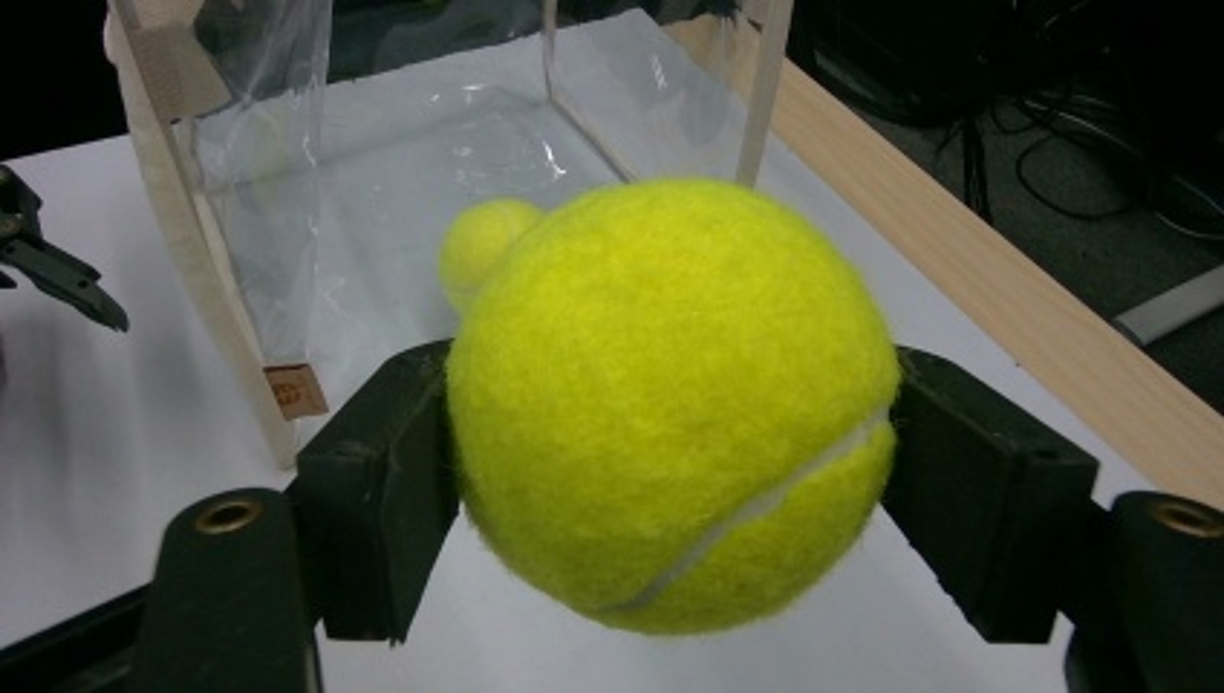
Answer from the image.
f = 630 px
**Hey, how wide's the ball?**
About 2.3 inches.

